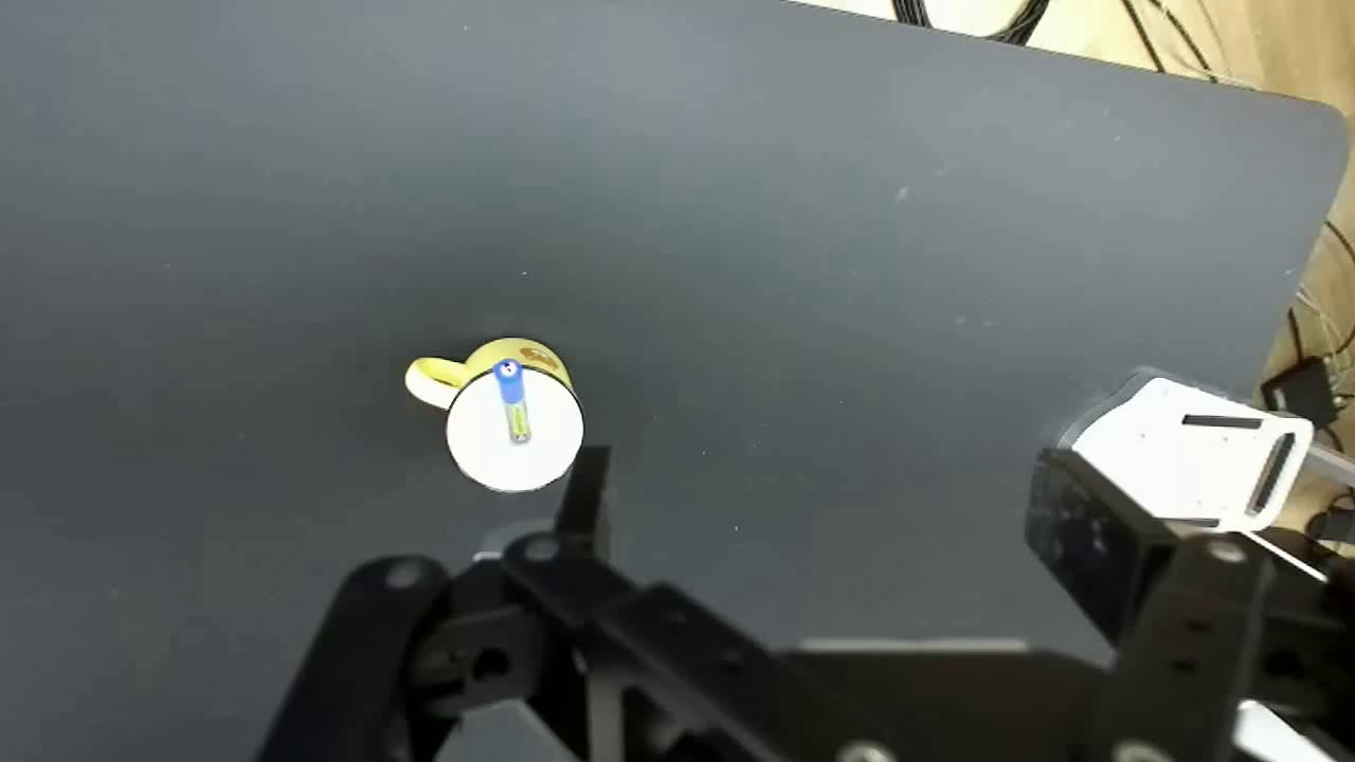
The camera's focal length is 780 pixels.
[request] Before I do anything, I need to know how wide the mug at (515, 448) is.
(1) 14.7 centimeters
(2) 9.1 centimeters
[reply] 2
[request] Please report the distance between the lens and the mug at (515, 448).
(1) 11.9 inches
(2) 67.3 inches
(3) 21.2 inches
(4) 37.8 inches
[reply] 3
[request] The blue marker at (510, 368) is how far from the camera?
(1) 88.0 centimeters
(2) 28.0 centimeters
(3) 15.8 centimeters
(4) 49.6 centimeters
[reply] 4
